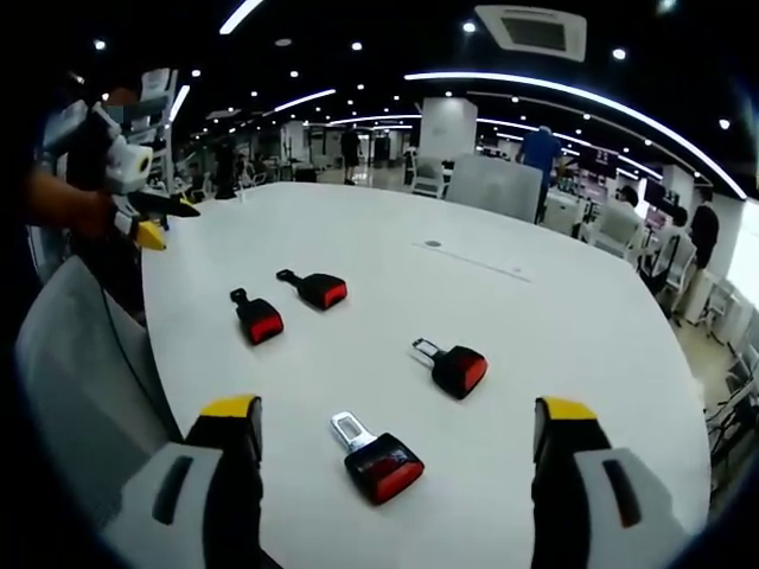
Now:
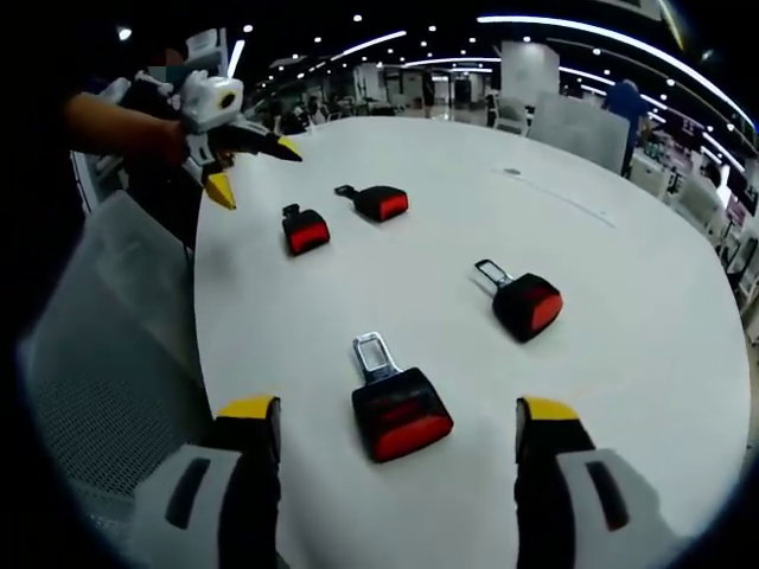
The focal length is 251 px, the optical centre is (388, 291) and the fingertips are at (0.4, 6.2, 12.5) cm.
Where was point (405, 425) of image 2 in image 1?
[393, 472]
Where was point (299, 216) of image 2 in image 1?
[250, 304]
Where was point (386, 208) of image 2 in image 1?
[329, 297]
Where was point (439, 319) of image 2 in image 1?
[391, 392]
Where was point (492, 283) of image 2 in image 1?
[429, 358]
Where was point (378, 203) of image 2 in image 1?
[323, 293]
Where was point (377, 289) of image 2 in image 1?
[336, 374]
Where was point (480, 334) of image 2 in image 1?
[426, 399]
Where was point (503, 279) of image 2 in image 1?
[437, 353]
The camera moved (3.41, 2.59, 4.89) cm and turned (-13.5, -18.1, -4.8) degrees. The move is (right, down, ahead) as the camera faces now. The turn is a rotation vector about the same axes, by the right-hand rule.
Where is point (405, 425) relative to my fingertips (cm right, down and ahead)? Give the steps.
In image 1: (393, 472)
Lens distortion: too large to triangulate
Depth ≈ 11.7 cm
Right of the camera ≈ 0.9 cm
Down from the camera ≈ 6.9 cm
Offset = (right, down, depth) - fingertips = (0.9, 6.9, 11.7) - (0.4, 6.2, 12.5) = (0.5, 0.7, -0.8) cm
Is that point where the fingertips would close? yes
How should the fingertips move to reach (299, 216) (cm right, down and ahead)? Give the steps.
In image 1: (250, 304)
Lens distortion: too large to triangulate
Depth ≈ 29.2 cm
Right of the camera ≈ -11.2 cm
Down from the camera ≈ -9.5 cm
Offset = (right, down, depth) - fingertips = (-11.2, -9.5, 29.2) - (0.4, 6.2, 12.5) = (-11.6, -15.7, 16.7) cm
Is that point where the fingertips would close? no
